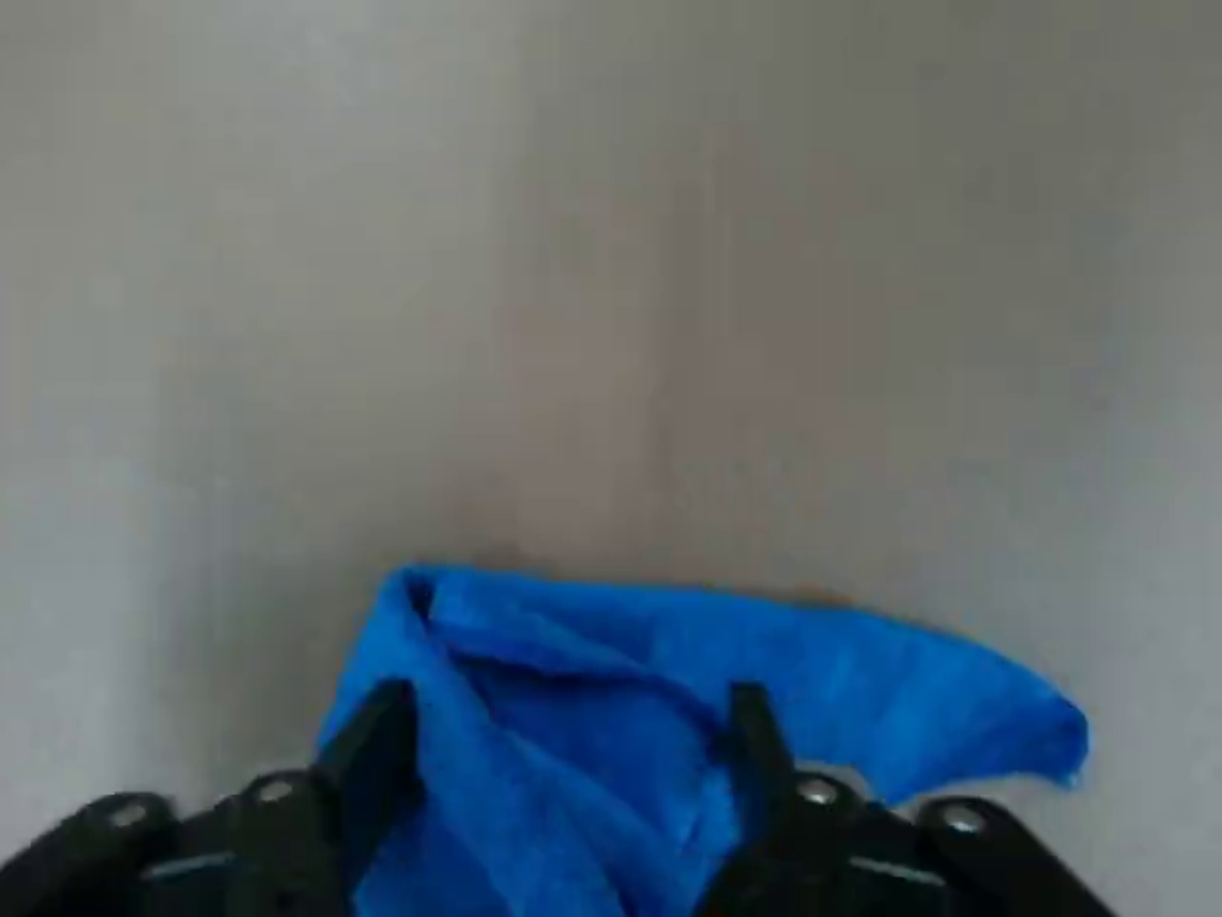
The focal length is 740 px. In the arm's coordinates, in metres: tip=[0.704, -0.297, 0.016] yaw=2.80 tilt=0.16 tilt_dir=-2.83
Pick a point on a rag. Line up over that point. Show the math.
Rag: at (631, 736)
Going straight down, the gripper lands at: (575, 709)
Offset right in the picture ≈ 0.011 m
Offset up in the picture ≈ -0.005 m
Picture right, in the arm's axes = (cos(yaw), sin(yaw)) = (cos(2.80), sin(2.80)) = (-0.942, 0.335)
Picture up, in the arm's axes = (-sin(yaw), cos(yaw)) = (-0.335, -0.942)
Move = offset right × picture right + offset up × picture up = 0.011 × (-0.942, 0.335) + (-0.005) × (-0.335, -0.942) = (-0.009, 0.008) m
Target = tip + move = (0.704, -0.297) + (-0.009, 0.008) = (0.695, -0.289) m
Distance to move = √((-0.009)² + 0.008²) = 0.012 m
Lined up already (within 0.02 m)? 0.012 < 0.02, so yes
